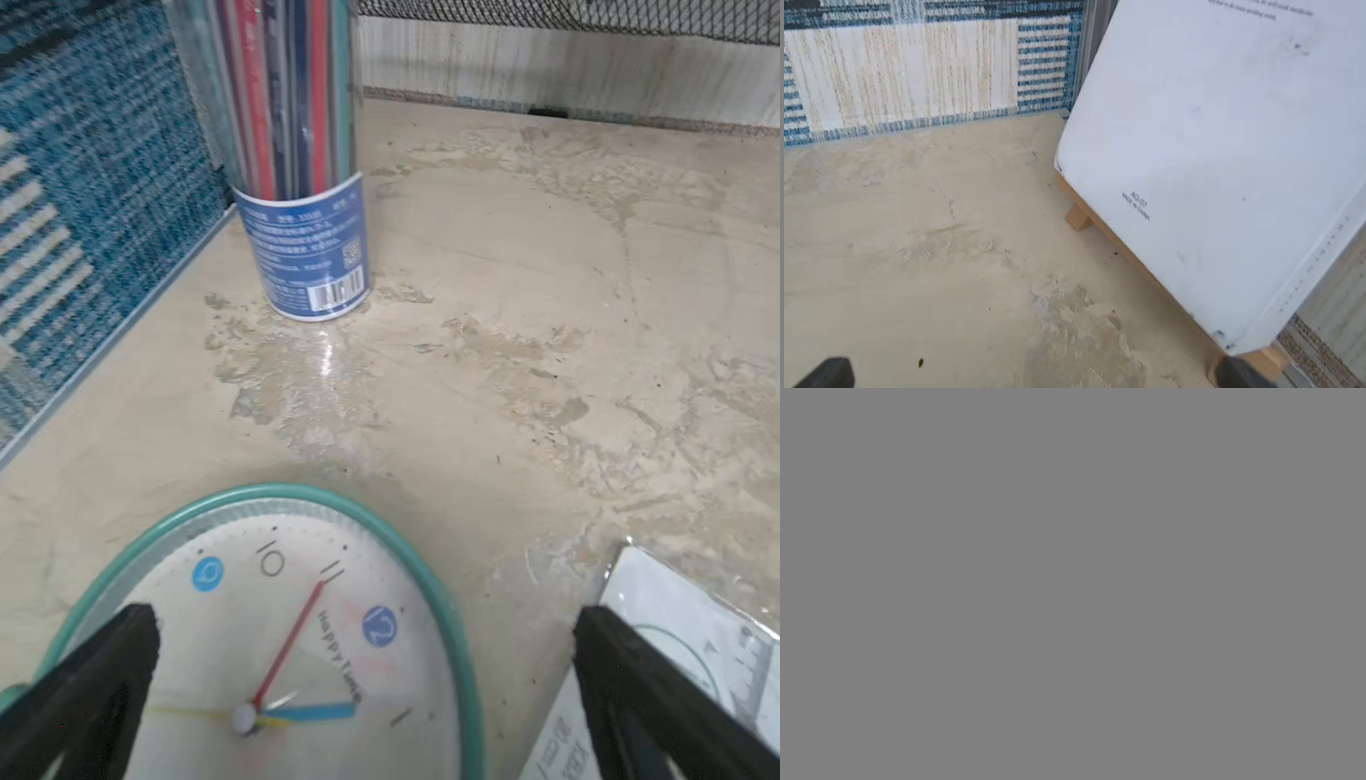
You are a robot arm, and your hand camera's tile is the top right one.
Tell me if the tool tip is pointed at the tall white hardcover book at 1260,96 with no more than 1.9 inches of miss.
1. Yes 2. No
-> 2
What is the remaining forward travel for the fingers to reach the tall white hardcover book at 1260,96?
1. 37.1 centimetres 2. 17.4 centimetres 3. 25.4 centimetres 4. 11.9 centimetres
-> 4
